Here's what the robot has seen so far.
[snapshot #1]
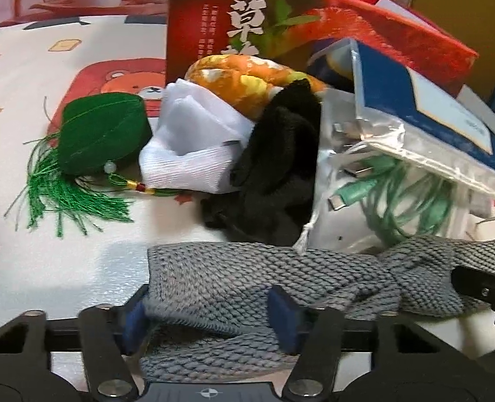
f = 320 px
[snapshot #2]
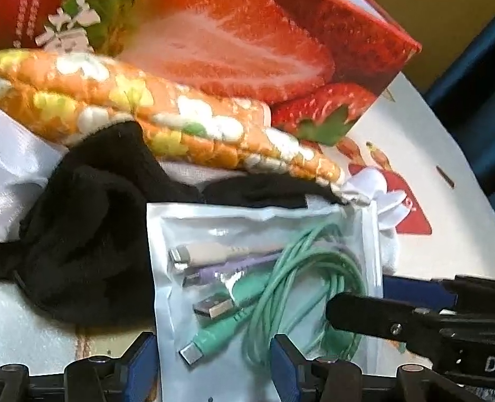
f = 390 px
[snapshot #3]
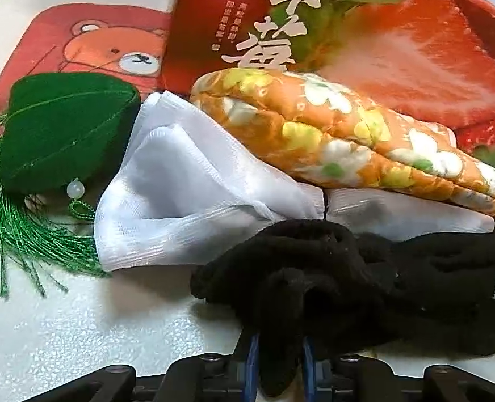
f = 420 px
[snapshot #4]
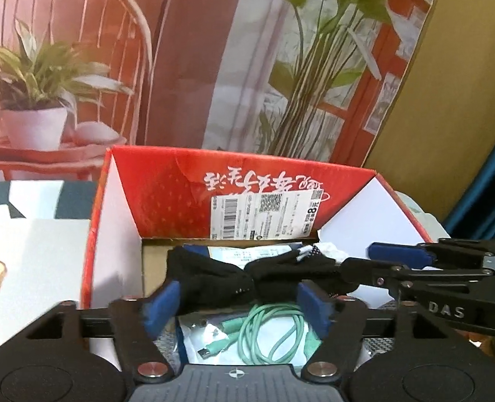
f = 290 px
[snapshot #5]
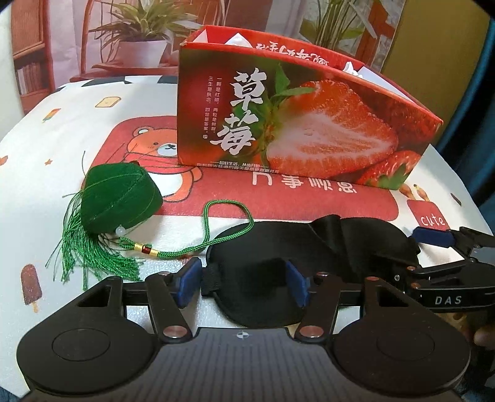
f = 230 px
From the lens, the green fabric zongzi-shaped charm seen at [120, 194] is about 13.9 cm away.
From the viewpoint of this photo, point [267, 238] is 18.6 cm away.
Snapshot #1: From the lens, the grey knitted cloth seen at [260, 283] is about 15.0 cm away.
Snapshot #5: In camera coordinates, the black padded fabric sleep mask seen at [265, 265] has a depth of 16.7 cm.
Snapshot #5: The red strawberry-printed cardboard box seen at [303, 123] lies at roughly 20.4 cm from the camera.
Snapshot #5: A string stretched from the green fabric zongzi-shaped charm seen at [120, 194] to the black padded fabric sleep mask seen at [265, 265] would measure 11.6 cm.
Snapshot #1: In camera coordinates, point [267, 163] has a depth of 17.6 cm.
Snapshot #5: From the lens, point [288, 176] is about 25.9 cm away.
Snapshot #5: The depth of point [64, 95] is 33.1 cm.
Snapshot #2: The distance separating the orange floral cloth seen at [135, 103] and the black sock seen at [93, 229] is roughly 5.2 cm.
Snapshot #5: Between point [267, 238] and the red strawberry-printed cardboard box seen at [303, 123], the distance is 11.3 cm.
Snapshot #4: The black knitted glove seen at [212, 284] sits 21.2 cm from the camera.
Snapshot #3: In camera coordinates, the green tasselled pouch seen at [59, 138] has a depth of 15.7 cm.
